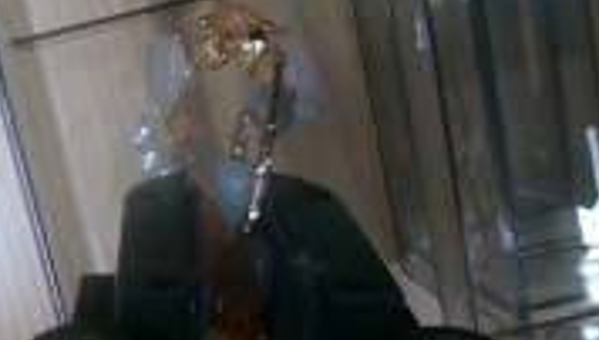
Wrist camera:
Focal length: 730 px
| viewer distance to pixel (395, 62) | 208 millimetres |
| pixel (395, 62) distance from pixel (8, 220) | 115 millimetres |
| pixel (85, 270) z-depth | 200 millimetres |
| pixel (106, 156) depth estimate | 197 millimetres |
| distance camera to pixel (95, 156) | 196 millimetres |
